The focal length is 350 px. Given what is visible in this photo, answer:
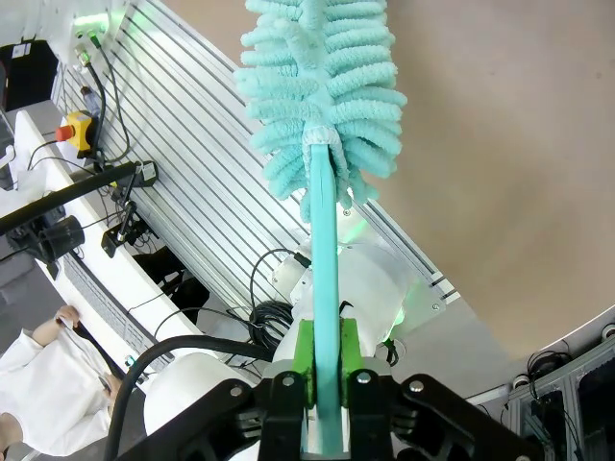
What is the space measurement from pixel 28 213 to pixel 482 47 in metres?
0.570

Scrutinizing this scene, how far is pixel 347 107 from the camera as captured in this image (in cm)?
13.1

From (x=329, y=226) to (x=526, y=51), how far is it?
0.840 ft

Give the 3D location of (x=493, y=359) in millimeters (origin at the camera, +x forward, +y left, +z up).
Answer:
(1176, -765, -467)

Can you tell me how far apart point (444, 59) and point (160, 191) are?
0.657 metres

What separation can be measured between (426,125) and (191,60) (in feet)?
1.496

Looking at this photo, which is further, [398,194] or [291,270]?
[291,270]

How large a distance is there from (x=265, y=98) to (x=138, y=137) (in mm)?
689

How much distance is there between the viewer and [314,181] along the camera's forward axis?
12.7cm

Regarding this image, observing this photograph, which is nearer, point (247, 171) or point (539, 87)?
point (539, 87)

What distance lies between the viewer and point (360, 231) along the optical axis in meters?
0.534

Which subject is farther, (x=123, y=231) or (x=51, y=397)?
(x=51, y=397)

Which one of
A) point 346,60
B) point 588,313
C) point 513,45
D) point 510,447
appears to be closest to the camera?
point 510,447

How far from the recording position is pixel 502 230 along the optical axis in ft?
0.993

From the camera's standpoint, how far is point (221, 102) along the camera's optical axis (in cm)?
57.0

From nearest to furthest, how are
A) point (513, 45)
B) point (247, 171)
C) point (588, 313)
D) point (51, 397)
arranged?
point (513, 45) → point (588, 313) → point (247, 171) → point (51, 397)

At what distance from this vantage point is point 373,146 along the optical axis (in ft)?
0.464

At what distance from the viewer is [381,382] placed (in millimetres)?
103

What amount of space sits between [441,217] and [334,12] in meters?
0.247

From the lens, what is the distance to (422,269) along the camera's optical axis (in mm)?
476

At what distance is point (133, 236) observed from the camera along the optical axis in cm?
79.5

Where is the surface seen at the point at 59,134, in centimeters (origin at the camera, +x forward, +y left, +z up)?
(67.4, 56.8, 25.1)

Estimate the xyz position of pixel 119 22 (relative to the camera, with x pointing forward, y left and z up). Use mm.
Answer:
(562, 369, 451)
